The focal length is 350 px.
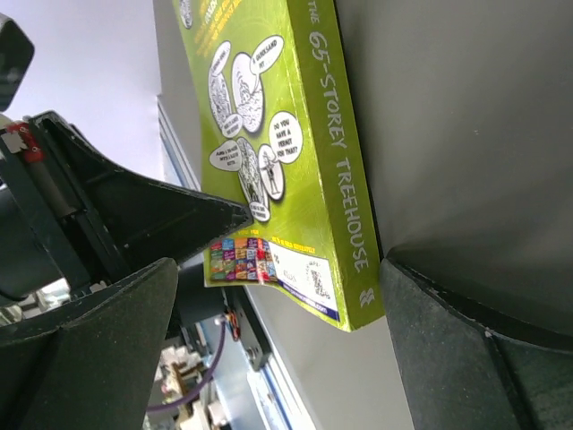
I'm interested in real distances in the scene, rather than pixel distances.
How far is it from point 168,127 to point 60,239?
0.375m

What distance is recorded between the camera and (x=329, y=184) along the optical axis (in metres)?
0.137

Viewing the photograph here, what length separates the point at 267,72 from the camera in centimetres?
15.0

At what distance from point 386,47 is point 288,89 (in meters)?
0.039

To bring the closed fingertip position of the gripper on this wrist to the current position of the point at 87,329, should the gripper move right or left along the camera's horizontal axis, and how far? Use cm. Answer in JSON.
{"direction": "left", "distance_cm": 4.2}

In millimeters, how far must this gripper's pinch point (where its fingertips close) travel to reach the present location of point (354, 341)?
78

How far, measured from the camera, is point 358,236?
0.143 meters

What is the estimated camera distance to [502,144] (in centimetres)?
9.4

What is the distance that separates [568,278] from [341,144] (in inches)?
3.27

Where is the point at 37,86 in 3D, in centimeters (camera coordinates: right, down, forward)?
(-31.7, -16.7, 44.0)

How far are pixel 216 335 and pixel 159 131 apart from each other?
355 mm

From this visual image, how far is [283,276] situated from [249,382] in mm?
305

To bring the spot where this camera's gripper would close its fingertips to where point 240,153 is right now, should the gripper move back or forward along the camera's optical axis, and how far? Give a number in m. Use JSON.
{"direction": "forward", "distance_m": 0.056}

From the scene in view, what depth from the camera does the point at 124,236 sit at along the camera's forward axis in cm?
18.8

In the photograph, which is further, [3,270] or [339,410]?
[339,410]

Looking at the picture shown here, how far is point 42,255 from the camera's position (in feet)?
0.576

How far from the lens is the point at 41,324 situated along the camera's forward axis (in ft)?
0.258

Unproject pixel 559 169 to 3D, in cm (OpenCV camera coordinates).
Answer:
(6.6, -1.2, 8.3)

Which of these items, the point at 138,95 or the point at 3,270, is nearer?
the point at 3,270

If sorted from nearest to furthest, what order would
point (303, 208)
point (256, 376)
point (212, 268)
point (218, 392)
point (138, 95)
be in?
1. point (303, 208)
2. point (212, 268)
3. point (256, 376)
4. point (138, 95)
5. point (218, 392)

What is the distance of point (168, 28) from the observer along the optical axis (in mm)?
374

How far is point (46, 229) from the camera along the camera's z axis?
168 millimetres

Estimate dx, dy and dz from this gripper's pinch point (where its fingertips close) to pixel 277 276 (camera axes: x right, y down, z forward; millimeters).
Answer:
(-1, 14, 57)

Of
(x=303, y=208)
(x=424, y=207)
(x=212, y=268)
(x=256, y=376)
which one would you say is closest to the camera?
(x=424, y=207)

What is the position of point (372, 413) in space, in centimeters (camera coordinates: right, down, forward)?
(4.9, 11.1, 19.7)

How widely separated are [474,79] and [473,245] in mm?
50

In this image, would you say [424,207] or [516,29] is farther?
[424,207]
